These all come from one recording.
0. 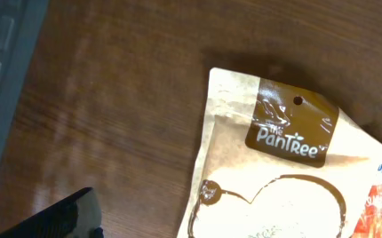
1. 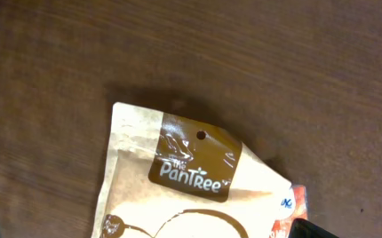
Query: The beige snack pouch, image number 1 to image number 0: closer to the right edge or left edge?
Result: Right edge
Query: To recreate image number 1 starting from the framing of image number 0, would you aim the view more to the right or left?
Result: Right
